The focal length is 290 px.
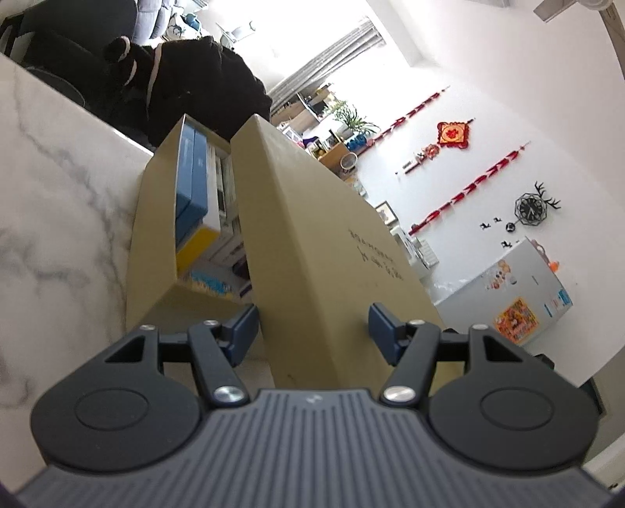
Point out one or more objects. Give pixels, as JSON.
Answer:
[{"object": "tan cardboard lid", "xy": [324, 242]}, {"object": "marble table", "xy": [58, 195]}]

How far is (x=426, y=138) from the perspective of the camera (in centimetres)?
283.9

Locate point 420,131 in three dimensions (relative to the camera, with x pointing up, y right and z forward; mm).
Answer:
(1225, 1190, 2923)

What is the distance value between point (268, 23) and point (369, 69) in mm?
1788

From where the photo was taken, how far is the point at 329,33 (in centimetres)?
380.1

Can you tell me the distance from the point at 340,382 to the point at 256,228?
0.320ft

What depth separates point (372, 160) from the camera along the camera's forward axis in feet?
10.517

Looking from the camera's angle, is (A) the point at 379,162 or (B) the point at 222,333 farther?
(A) the point at 379,162

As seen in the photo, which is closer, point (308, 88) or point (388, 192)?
point (388, 192)

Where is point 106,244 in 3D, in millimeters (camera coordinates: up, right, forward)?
(-3, -233, 265)

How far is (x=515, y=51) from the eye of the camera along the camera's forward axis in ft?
5.267

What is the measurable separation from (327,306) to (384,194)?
290.8cm

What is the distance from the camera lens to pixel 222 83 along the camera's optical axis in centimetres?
82.2

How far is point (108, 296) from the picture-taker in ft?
0.772

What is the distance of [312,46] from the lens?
3.934m

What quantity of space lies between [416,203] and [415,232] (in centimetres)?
31.1

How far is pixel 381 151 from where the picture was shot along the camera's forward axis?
317.3 cm

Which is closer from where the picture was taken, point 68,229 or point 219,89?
point 68,229
